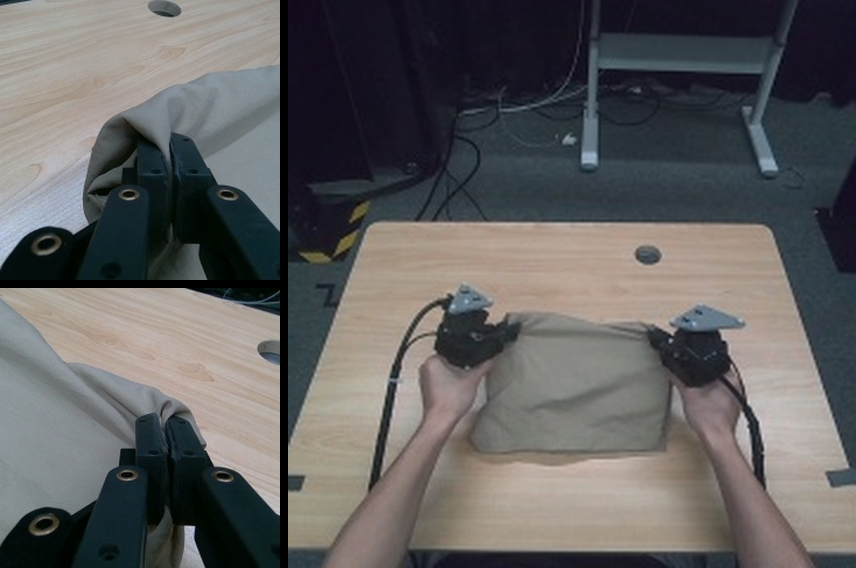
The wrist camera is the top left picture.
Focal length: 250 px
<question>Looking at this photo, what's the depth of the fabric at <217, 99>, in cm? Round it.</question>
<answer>Approximately 12 cm.</answer>
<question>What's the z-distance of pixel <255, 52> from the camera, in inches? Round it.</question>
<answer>Approximately 13 in.</answer>
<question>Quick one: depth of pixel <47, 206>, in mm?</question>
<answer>Approximately 176 mm.</answer>
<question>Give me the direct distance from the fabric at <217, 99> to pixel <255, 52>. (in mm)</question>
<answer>Approximately 258 mm.</answer>
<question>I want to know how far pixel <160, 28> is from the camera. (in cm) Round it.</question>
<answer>Approximately 34 cm.</answer>
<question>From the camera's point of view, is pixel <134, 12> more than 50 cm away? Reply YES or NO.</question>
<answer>NO.</answer>
